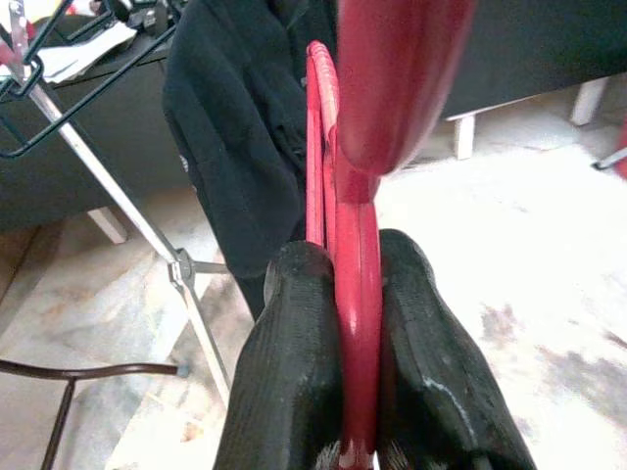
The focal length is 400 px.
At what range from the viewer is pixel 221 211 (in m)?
0.431

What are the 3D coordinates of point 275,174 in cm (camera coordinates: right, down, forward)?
(-4.7, -6.5, 44.9)

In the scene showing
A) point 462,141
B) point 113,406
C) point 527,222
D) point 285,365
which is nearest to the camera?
point 285,365

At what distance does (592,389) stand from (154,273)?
3.307ft

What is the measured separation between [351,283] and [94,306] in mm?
1145

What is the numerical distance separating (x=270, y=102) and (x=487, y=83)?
0.687m

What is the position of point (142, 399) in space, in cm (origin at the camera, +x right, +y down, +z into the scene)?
(-37.2, 35.1, 85.0)

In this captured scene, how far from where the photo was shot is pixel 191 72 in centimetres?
37.2

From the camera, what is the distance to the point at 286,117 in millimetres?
457

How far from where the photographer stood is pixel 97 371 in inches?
31.54

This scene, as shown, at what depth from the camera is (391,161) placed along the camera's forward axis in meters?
0.063

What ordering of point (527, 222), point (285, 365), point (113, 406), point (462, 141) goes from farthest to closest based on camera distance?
point (462, 141)
point (527, 222)
point (113, 406)
point (285, 365)

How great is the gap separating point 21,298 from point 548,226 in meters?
1.388

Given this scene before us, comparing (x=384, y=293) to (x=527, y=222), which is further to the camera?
(x=527, y=222)

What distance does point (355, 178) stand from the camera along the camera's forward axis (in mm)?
64

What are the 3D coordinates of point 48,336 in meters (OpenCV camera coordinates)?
(-0.670, 0.256, 0.996)

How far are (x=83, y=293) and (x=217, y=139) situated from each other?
0.892 m

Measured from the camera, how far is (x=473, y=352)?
5.9 cm

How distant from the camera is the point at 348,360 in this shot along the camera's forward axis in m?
0.065

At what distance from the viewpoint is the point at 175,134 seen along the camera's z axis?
37.9cm

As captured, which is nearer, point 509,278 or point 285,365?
point 285,365

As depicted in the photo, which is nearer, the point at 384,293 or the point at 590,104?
the point at 384,293

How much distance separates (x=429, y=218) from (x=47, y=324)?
1.015m
